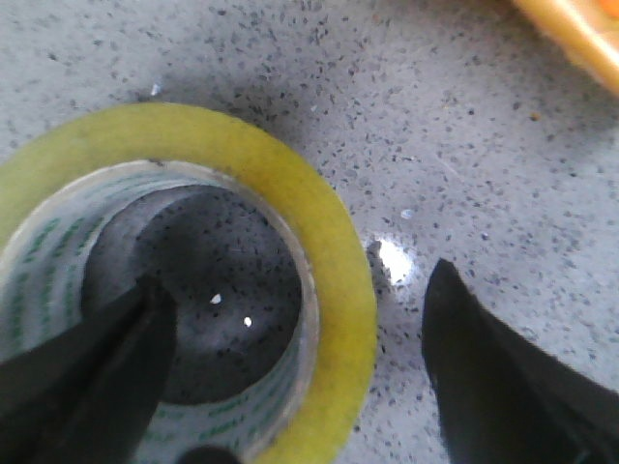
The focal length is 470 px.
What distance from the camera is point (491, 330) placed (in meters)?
0.088

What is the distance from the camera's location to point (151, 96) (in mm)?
169

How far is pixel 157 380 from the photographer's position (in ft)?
0.334

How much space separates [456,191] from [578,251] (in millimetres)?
49

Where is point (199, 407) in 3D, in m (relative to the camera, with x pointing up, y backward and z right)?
(-0.067, -0.163, -0.038)

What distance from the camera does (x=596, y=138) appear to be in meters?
0.174

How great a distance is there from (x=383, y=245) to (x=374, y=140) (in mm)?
38

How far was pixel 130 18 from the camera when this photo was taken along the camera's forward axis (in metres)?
0.170

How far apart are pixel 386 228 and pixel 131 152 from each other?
0.297 feet

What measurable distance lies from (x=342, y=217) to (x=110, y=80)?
10.3 centimetres

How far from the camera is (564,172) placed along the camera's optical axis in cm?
17.3

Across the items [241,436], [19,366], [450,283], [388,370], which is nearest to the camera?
[19,366]

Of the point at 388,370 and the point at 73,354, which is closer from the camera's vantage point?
the point at 73,354

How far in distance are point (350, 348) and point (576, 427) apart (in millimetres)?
62

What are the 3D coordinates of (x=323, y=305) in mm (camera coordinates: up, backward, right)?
(-24, -121, 3)

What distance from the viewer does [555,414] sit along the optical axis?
0.068 meters

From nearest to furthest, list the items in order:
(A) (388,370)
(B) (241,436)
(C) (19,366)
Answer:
(C) (19,366), (B) (241,436), (A) (388,370)

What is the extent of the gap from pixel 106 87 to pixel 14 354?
0.092 meters

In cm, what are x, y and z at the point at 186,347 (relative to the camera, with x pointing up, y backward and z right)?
(-4.8, -16.6, -4.3)

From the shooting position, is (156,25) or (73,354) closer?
(73,354)

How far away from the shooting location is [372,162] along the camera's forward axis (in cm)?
17.1

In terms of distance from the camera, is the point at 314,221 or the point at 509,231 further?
the point at 509,231

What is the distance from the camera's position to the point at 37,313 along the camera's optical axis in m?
0.138
